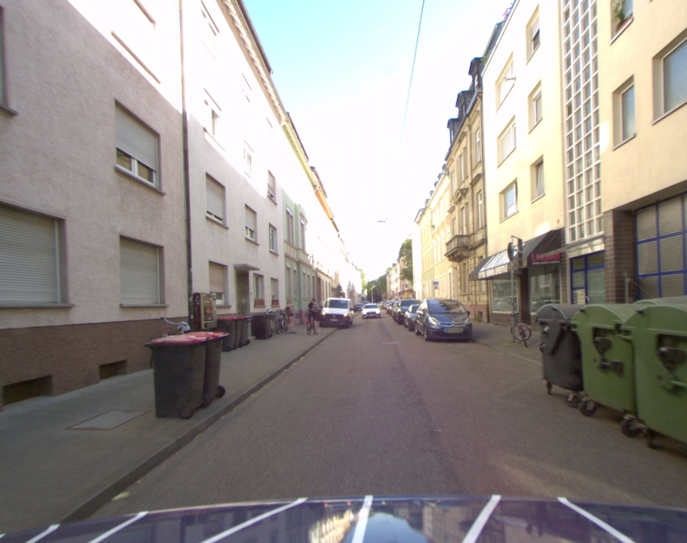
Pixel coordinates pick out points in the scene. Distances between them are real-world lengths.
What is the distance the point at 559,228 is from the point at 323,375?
9.51 meters

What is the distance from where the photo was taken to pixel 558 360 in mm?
4953

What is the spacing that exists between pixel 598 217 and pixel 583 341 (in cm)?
792

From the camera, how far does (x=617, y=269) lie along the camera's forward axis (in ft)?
30.8

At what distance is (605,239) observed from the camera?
392 inches

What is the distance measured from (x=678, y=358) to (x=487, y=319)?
60.2 ft

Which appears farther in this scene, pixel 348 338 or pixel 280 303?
pixel 280 303

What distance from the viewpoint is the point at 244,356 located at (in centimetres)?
1144

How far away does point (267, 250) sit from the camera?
739 inches

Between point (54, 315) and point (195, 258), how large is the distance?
16.8 feet

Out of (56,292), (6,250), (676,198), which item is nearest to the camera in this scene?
(6,250)

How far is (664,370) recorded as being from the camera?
2.99m

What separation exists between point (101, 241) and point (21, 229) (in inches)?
57.4

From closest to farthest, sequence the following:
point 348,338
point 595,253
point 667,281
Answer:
point 667,281, point 595,253, point 348,338

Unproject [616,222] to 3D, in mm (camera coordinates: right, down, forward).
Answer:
(7210, -1287, 9574)

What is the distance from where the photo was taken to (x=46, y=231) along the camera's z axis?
649 cm

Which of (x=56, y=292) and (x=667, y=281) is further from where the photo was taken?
(x=667, y=281)

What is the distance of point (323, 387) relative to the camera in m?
7.43

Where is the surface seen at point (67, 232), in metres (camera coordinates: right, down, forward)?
(-4.56, -0.61, 6.72)

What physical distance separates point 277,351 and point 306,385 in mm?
5260

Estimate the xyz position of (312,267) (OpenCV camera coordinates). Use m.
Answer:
(-2.27, -0.22, 30.02)

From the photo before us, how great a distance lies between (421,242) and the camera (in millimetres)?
51384
